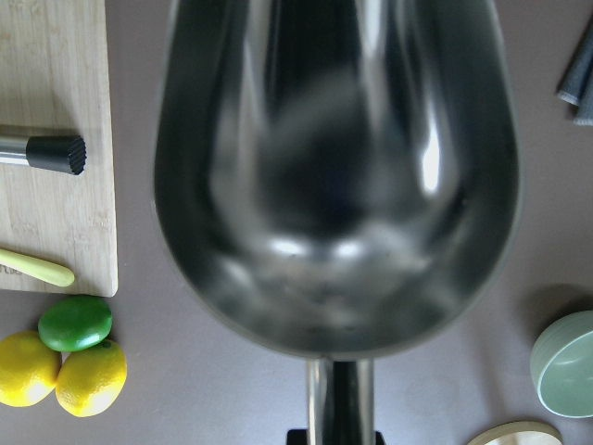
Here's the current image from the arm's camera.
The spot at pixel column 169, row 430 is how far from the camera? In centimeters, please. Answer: 53.2
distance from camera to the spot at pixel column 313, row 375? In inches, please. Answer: 5.1
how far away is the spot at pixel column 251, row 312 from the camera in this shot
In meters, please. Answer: 0.146
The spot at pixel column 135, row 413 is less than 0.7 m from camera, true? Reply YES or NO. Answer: YES
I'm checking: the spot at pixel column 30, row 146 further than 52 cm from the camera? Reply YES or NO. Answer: NO
